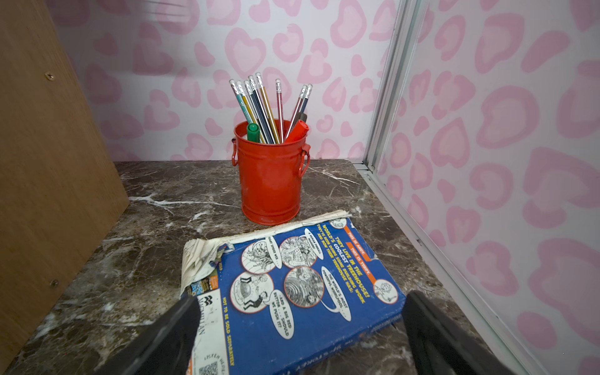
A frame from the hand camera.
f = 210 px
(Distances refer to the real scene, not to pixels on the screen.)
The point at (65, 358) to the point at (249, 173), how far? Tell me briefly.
Best guess: 214 mm.

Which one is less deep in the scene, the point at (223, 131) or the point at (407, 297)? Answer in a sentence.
The point at (407, 297) is nearer the lens.

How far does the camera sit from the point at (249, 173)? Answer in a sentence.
It's about 268 mm away.

